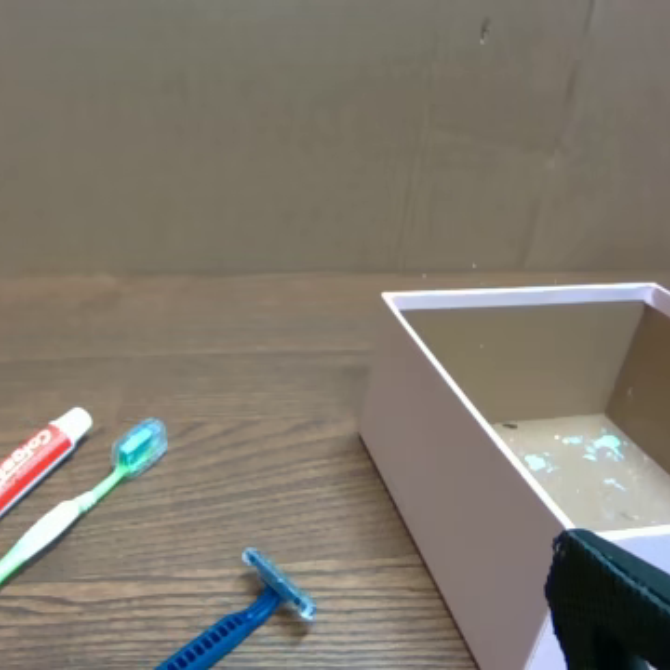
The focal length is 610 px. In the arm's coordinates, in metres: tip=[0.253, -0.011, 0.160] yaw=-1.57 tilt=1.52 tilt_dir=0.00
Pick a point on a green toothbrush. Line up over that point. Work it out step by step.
Green toothbrush: at (138, 447)
Spot straight below the gripper: below the image
Error right in the image: about -0.062 m
Error up in the image: about 0.209 m
Image right, in the arm's axes = (cos(yaw), sin(yaw)) = (cos(-1.57), sin(-1.57)) = (0.001, -1.000)
Image up, in the arm's axes = (-sin(yaw), cos(yaw)) = (1.000, 0.001)
Move = error right * image right + error up * image up = -0.062 * (0.001, -1.000) + 0.209 * (1.000, 0.001) = (0.209, 0.062) m
Target = tip + move = (0.253, -0.011) + (0.209, 0.062) = (0.462, 0.051) m
Distance to move = sqrt(0.209^2 + 0.062^2) = 0.218 m
Lined up already (within 0.02 m)? 0.218 >= 0.02, so no
